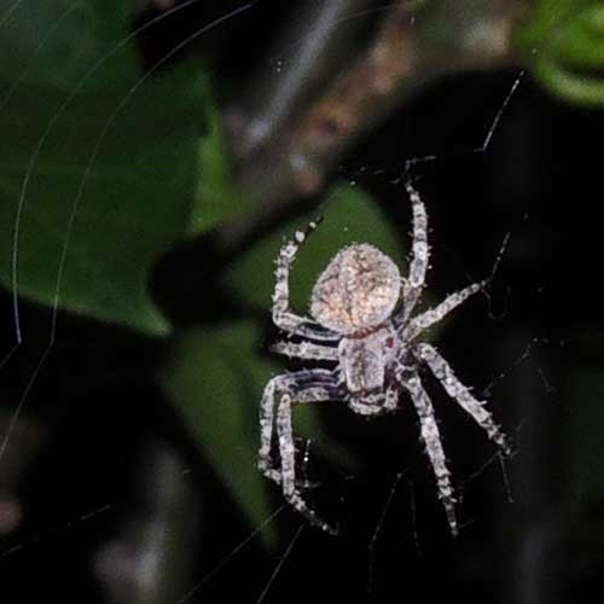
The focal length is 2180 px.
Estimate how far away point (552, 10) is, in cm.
18.3
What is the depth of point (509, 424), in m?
0.235
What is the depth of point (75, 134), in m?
0.181
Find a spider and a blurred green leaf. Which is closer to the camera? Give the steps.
Spider: pixel (363, 354), depth ≈ 21.7 cm
Blurred green leaf: pixel (231, 407), depth ≈ 19.2 cm
Comparison: 19.2 < 21.7
Closer: blurred green leaf
